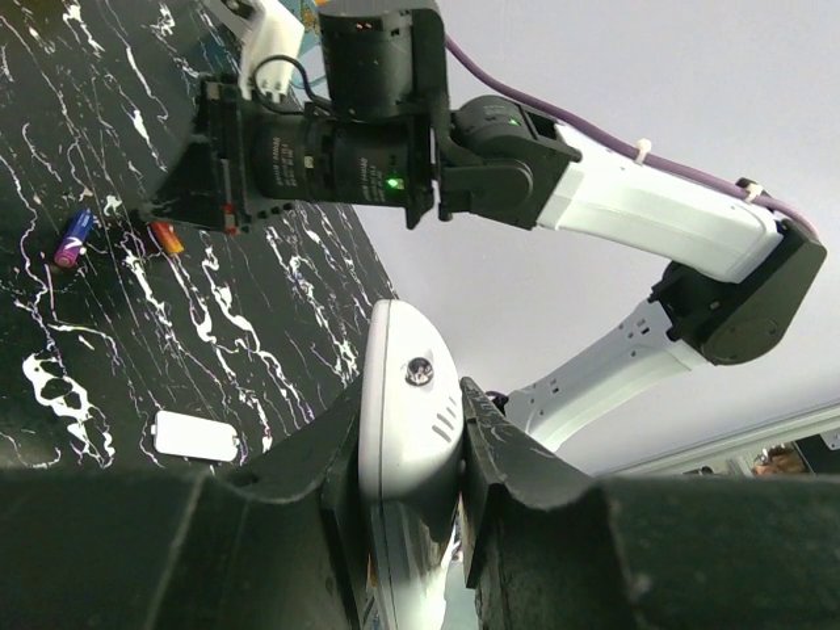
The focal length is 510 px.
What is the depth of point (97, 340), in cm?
30.6
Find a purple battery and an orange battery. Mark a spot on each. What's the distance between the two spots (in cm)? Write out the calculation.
Purple battery: at (68, 252), depth ~ 30.1 cm
Orange battery: at (164, 232), depth ~ 38.8 cm
Difference across the image ~ 3.0 cm
Depth difference = 38.8 - 30.1 = 8.7 cm
Distance = sqrt(difference across the image**2 + depth difference**2) = sqrt(3.0**2 + 8.7**2) = 9.2 cm
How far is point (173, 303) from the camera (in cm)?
37.5
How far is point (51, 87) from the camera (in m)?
0.354
